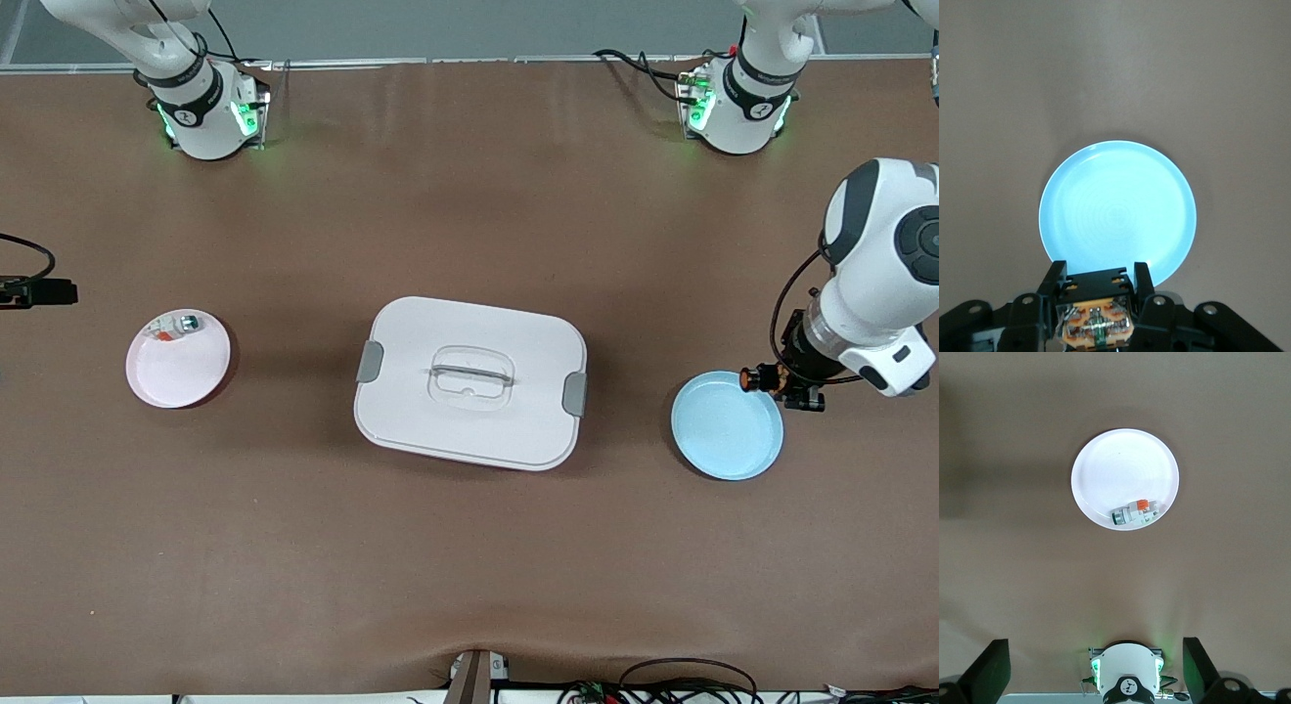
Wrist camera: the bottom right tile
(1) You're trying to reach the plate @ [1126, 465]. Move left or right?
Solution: With respect to the fingers, the plate @ [1126, 465] is located on the right.
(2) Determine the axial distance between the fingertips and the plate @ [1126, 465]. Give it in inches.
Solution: For the fingertips to be even with the plate @ [1126, 465], the arm must advance 14.2 inches.
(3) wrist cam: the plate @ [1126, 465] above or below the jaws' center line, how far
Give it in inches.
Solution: The TCP, moving up or down in the tool frame to center on the plate @ [1126, 465], needs to go 5.5 inches up.
